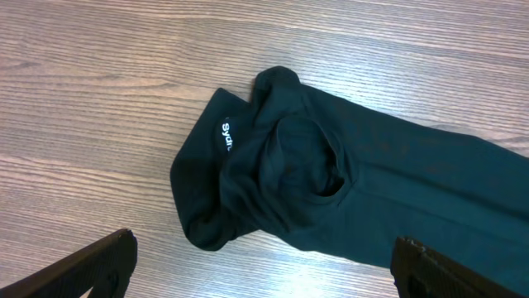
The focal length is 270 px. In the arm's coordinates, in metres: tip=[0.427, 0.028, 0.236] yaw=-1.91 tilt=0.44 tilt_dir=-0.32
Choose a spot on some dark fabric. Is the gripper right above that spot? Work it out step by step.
Dark fabric: pixel (302, 166)
Going straight down, the gripper lands at: (266, 176)
Offset right in the image ≈ 0.043 m
Offset up in the image ≈ 0.010 m
Image right, in the arm's axes = (cos(yaw), sin(yaw)) = (cos(-1.91), sin(-1.91)) = (-0.333, -0.943)
Image up, in the arm's axes = (-sin(yaw), cos(yaw)) = (0.943, -0.333)
Move = offset right · image right + offset up · image up = 0.043 · (-0.333, -0.943) + 0.010 · (0.943, -0.333) = (-0.005, -0.044) m
Goal = tip + move = (0.427, 0.028) + (-0.005, -0.044) = (0.422, -0.016) m
Distance to move = √((-0.005)² + (-0.044)²) = 0.044 m
Lined up (within 0.02 m)? 0.044 ≥ 0.02, so no
